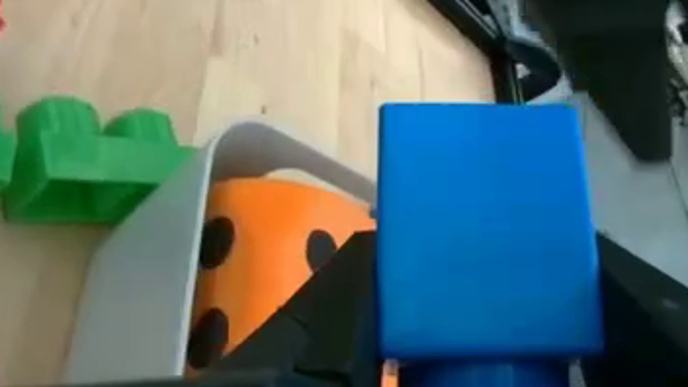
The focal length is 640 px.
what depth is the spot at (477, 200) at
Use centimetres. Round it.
Around 9 centimeters.

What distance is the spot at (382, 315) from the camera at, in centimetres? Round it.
Around 9 centimeters.

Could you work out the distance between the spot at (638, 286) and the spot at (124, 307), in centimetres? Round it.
Around 16 centimeters.

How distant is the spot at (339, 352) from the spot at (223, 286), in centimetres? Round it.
Around 13 centimeters.

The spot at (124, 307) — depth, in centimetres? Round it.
Around 20 centimeters.

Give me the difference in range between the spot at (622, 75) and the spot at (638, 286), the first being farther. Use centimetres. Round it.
Around 12 centimeters.

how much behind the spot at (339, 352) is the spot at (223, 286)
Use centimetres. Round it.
Around 12 centimeters.

